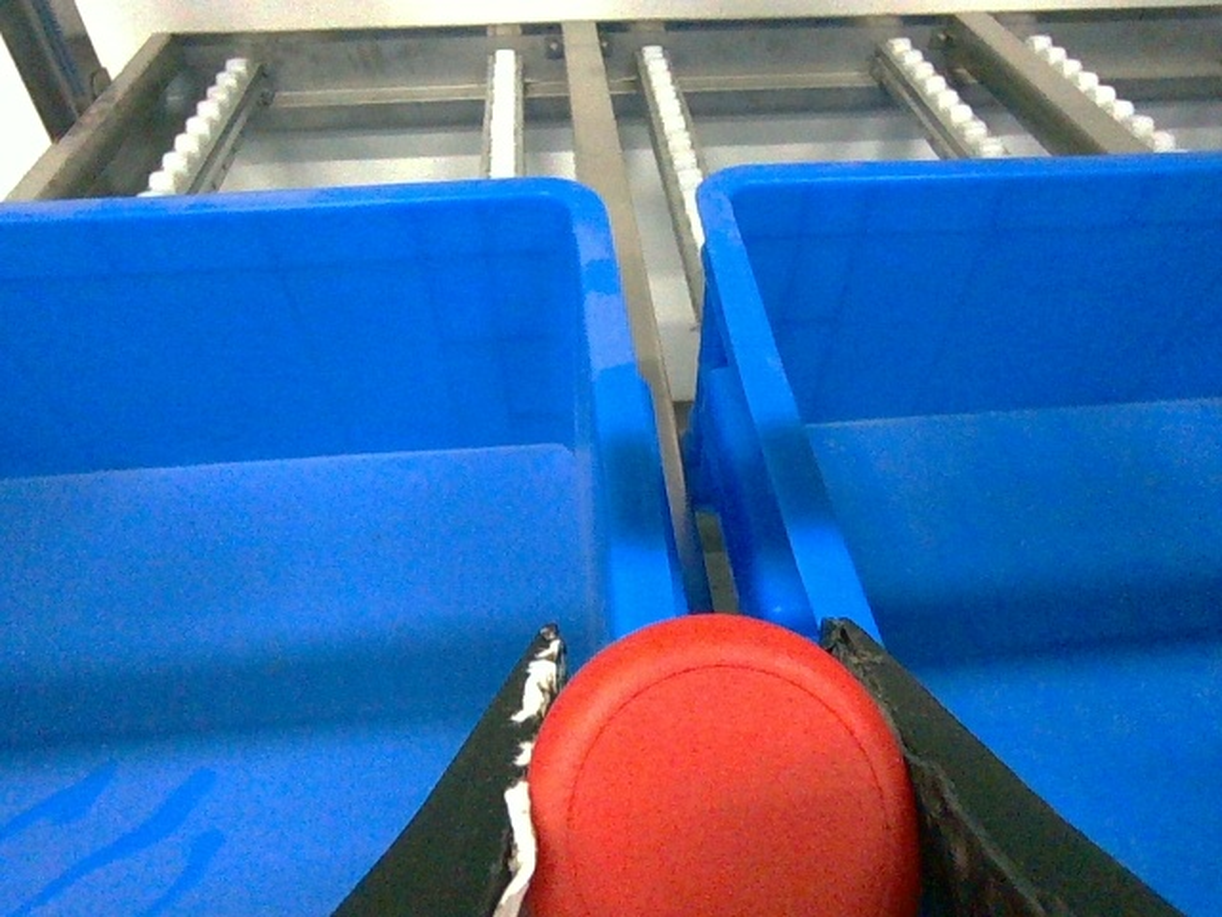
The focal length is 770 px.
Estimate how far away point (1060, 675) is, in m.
0.360
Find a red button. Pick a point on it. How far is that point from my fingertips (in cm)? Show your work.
Where the fingertips would meet: at (696, 657), depth: about 10.0 cm
Red button: at (722, 772), depth: about 6.8 cm
Ahead = object depth - fingertip depth = 6.8 - 10.0 = -3.2 cm
Right of the fingertips: about 0.0 cm
Down from the fingertips: about 0.3 cm
Total distance = sqrt(ahead^2 + right^2 + down^2) = sqrt((-3.2)^2 + 0.0^2 + 0.3^2) = 3.2 cm
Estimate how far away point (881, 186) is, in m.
0.336
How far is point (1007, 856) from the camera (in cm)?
6.7
